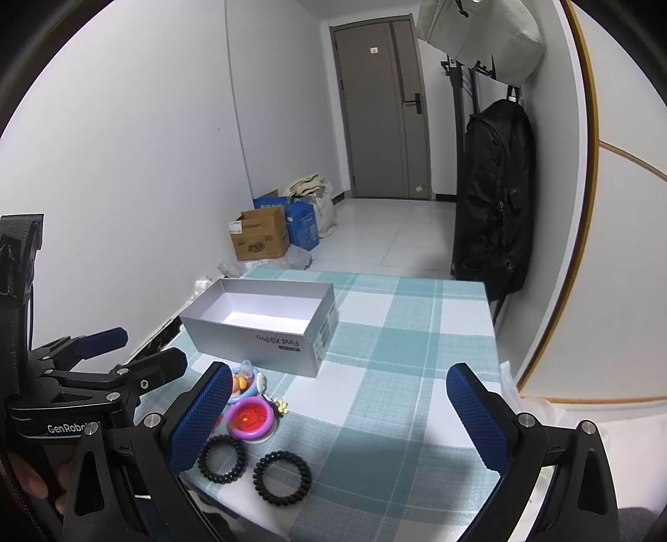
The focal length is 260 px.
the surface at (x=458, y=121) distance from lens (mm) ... 755
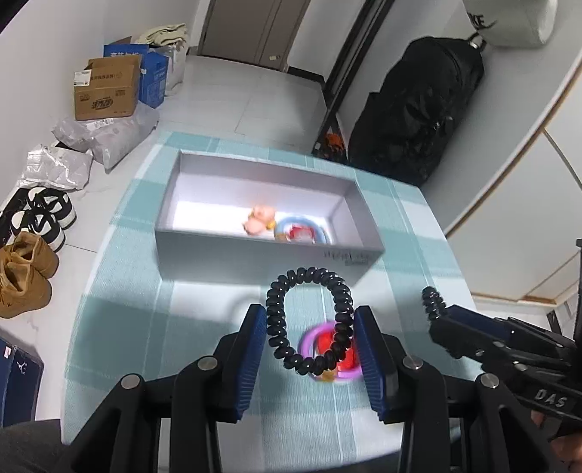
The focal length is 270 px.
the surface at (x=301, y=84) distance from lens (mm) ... 2024
